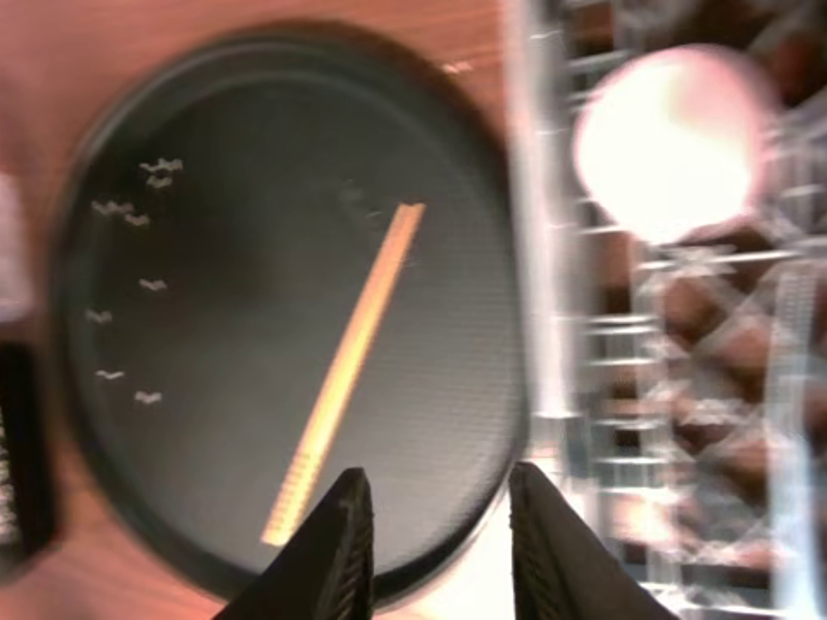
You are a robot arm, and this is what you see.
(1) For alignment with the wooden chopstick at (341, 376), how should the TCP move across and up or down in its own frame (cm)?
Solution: left 6.4 cm and down 11.1 cm
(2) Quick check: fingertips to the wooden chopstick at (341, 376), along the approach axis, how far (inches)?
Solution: 8.9 in
